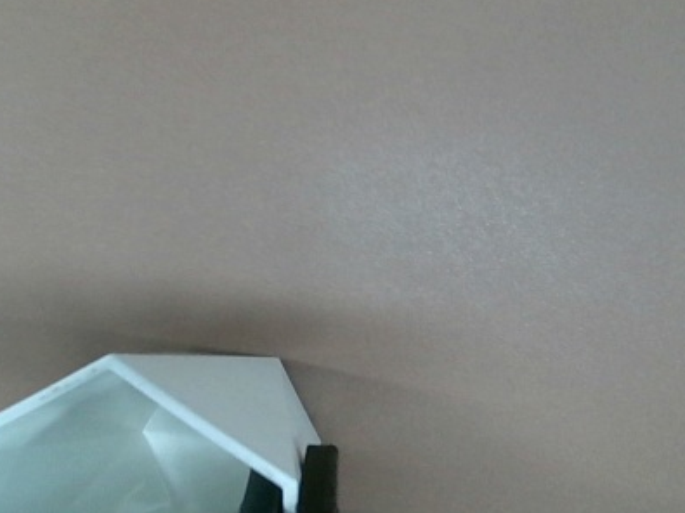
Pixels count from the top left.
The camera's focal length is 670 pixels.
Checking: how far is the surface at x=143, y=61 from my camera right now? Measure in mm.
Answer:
235
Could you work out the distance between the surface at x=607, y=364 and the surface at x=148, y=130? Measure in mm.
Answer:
179
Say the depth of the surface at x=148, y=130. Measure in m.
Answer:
0.234
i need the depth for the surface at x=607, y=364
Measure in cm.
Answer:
23.1
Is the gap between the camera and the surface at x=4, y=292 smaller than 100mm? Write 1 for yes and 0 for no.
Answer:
0
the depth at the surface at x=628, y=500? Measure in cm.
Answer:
23.0
